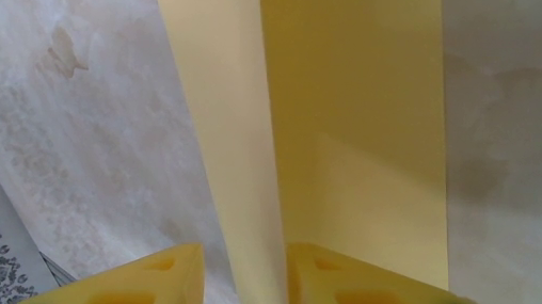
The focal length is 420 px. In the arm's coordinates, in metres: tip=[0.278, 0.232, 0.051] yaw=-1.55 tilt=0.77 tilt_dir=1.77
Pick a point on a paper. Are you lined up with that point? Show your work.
Paper: at (350, 57)
Where the gripper would land, going straight down: (330, 185)
Offset right in the image ≈ 0.000 m
Offset up in the image ≈ 0.038 m
Image right, in the arm's axes = (cos(yaw), sin(yaw)) = (cos(-1.55), sin(-1.55)) = (0.021, -1.000)
Image up, in the arm's axes = (-sin(yaw), cos(yaw)) = (1.000, 0.021)
Move = offset right * image right + offset up * image up = 0.000 * (0.021, -1.000) + 0.038 * (1.000, 0.021) = (0.038, 0.001) m
New position = tip + move = (0.278, 0.232) + (0.038, 0.001) = (0.316, 0.233) m
Distance to move = sqrt(0.038^2 + 0.001^2) = 0.038 m
Lined up (within 0.02 m)? 0.038 >= 0.02, so no
